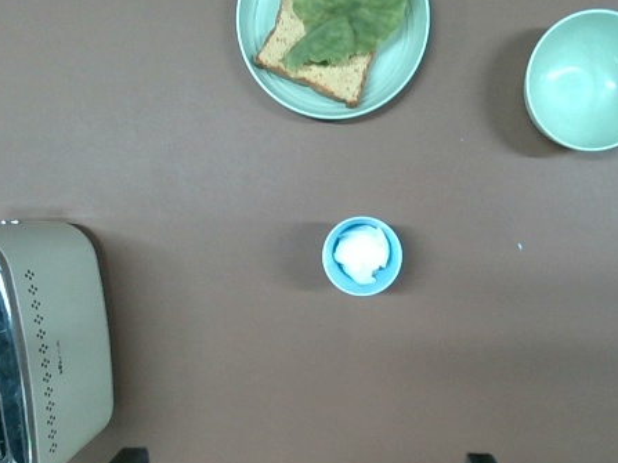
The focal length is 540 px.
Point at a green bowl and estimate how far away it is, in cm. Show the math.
Location: (593, 79)
Endpoints: (593, 10), (593, 149)
Size in the image = 149 − 10 = 139 px
Physical size ≈ 13.6 cm
Distance from the camera = focal length × physical size ÷ size in the image = 540 × 13.6 ÷ 139 = 52.8 cm
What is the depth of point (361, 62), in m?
0.556
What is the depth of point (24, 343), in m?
0.449
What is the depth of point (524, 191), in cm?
59.0
